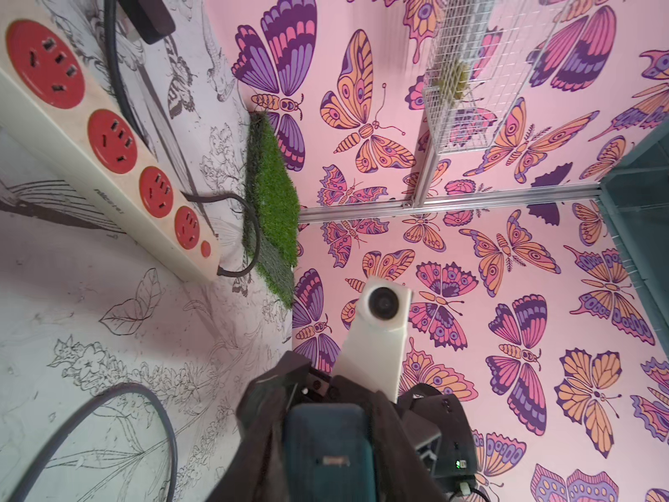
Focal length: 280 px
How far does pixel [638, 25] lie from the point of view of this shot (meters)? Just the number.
0.473
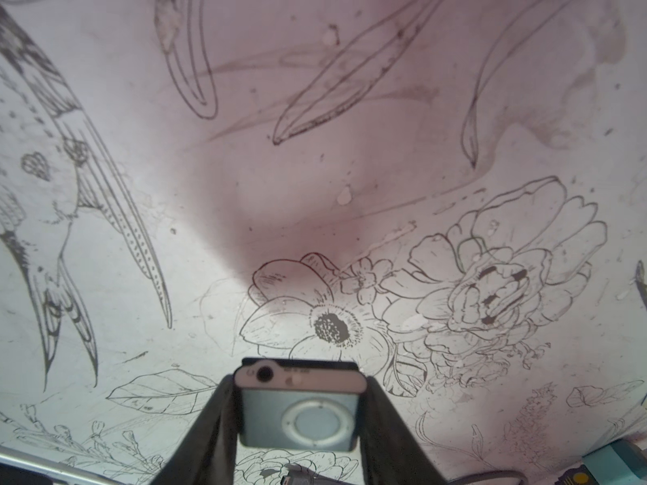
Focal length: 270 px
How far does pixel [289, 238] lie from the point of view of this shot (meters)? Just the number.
0.102
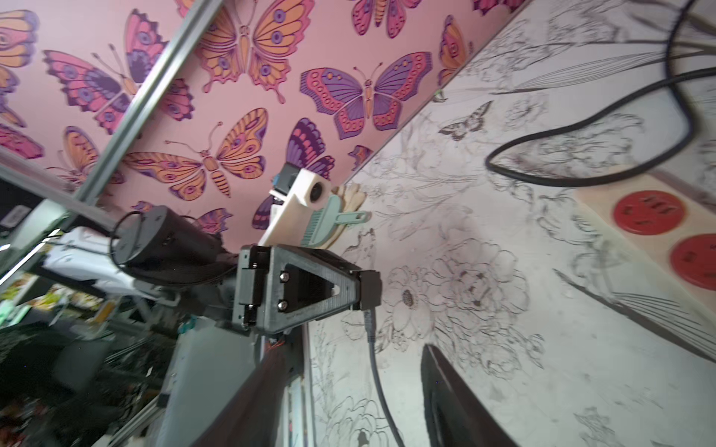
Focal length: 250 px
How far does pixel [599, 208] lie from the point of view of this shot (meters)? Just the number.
0.212
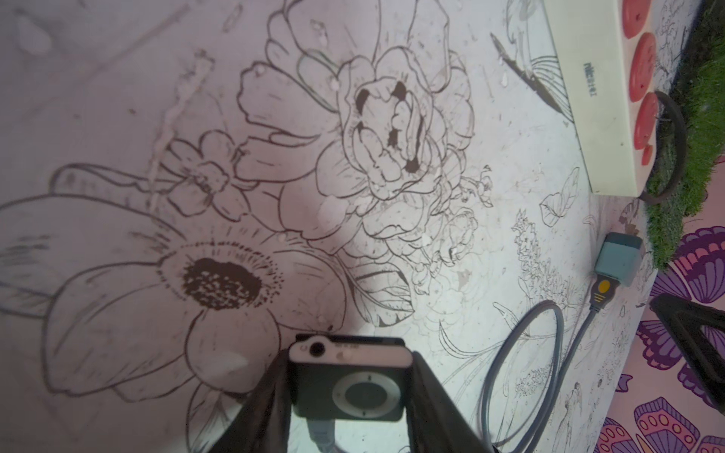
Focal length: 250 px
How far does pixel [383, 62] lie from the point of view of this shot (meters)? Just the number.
0.095
